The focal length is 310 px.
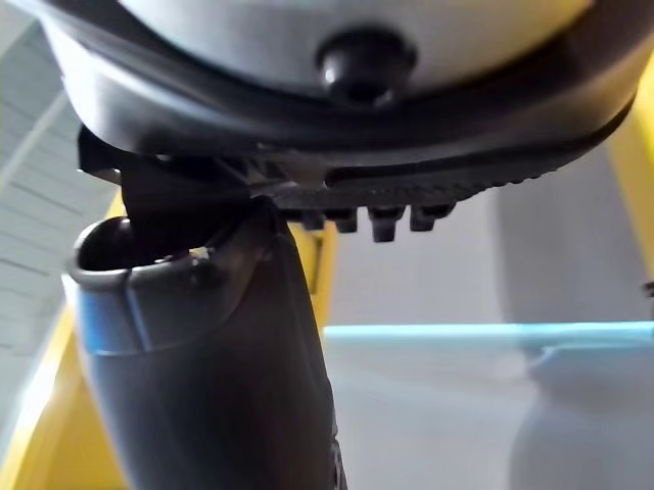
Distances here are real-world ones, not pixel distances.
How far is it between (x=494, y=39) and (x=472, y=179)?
0.032 meters

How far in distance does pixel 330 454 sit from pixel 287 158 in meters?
0.082

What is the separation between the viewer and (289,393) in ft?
0.233

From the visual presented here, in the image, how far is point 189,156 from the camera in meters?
0.069

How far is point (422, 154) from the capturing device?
6.5cm

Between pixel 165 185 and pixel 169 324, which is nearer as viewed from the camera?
pixel 169 324

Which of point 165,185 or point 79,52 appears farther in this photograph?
point 165,185

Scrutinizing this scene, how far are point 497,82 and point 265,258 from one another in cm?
5.9

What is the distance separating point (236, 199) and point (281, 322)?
0.104 ft

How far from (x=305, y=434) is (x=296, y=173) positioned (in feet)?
0.212

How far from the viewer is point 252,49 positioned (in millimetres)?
52

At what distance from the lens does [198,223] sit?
0.245ft

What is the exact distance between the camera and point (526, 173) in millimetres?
74

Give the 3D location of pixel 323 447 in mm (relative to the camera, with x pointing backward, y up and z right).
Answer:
(-84, -54, -3)

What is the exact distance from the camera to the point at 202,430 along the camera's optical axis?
0.202 ft

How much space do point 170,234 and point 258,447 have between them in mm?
53

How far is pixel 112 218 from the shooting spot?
70mm

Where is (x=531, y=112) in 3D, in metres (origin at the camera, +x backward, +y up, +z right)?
(-0.059, 0.026, 0.038)

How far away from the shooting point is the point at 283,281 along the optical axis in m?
0.071

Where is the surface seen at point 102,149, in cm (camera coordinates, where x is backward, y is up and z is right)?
(-7.0, 2.3, -5.2)
